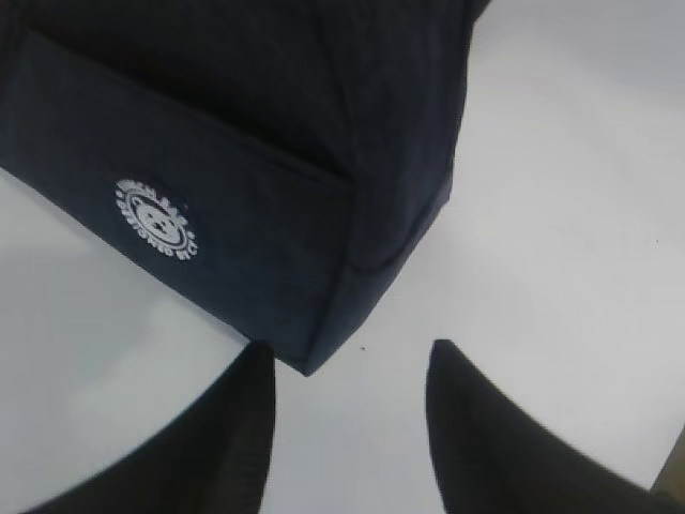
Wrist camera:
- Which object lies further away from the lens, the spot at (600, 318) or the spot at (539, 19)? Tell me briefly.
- The spot at (539, 19).
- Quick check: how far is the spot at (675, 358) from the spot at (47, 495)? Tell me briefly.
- 33.7 cm
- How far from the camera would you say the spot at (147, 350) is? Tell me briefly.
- 26.4 cm.
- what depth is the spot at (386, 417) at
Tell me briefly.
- I'd say 27.3 cm.
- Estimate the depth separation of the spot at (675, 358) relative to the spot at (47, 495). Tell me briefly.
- About 6.5 cm further away.
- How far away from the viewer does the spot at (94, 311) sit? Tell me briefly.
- It's about 26.6 cm away.
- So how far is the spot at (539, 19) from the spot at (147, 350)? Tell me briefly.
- It comes to 31.8 cm.
